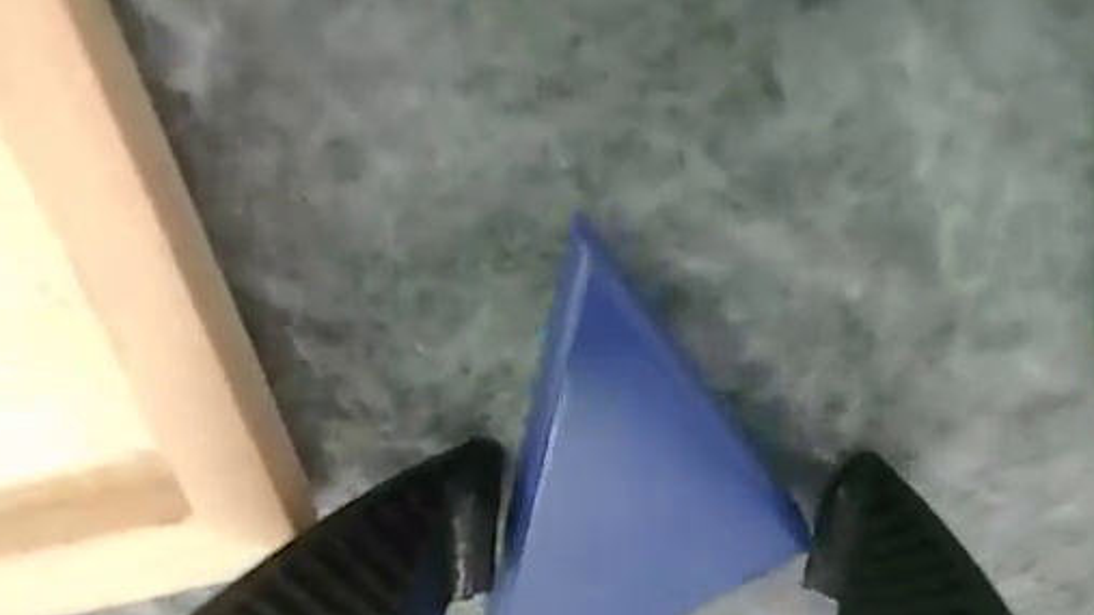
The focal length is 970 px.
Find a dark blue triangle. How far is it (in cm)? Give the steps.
Position in the image: (626, 482)
Edges: (518, 462), (808, 529)
Size in pixels = sqrt((808 - 518)**2 + (529 - 462)**2) = 298 px
True size ~ 3.5 cm
Distance from the camera = focal length * true size / size in pixels = 970 * 3.5 / 298 = 11.4 cm
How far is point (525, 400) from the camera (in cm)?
10.8
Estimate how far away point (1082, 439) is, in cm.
11.5
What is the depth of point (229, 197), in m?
0.095
